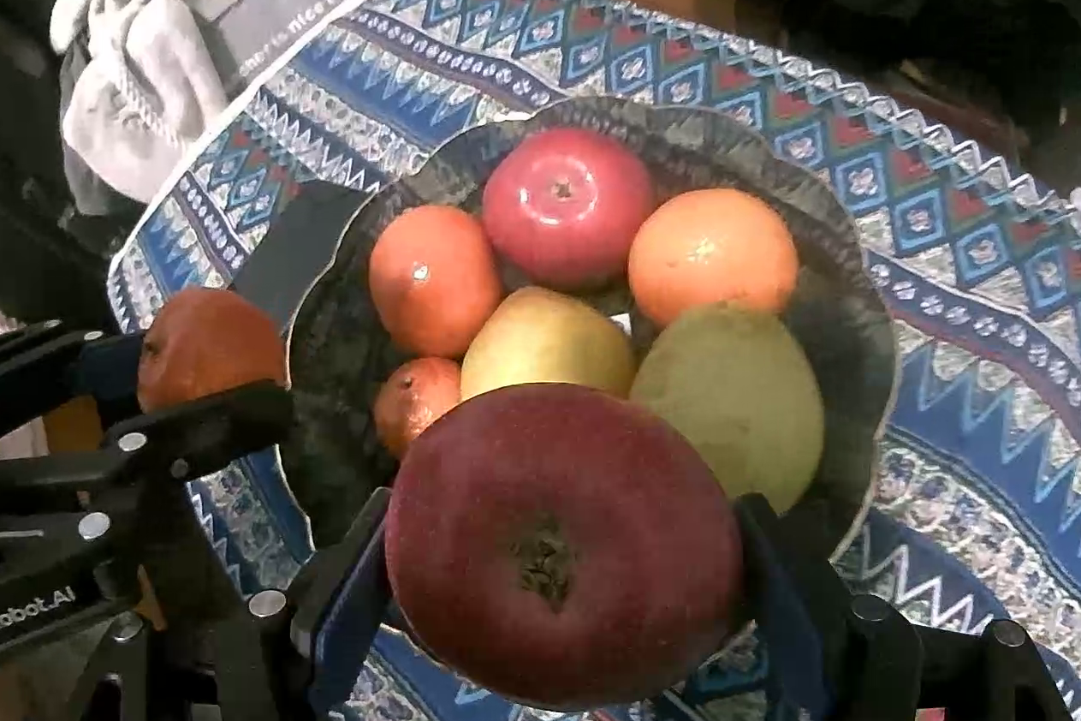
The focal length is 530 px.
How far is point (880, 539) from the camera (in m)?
0.159
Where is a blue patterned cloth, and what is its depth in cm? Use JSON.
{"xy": [1019, 342], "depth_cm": 15.7}
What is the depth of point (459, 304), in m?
0.205
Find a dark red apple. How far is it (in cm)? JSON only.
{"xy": [561, 544], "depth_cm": 7.8}
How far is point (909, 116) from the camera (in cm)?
21.2
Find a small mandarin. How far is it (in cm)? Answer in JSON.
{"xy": [416, 402], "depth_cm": 19.7}
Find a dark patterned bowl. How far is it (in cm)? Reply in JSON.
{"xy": [857, 342], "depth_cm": 16.2}
